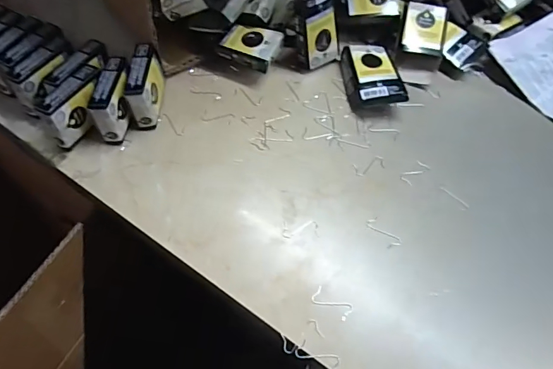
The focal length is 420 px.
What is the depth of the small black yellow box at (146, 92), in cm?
45.1
